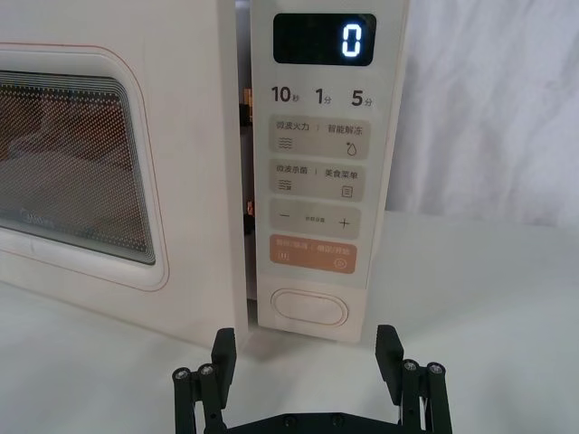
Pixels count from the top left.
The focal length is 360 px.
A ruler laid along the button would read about six centimetres.
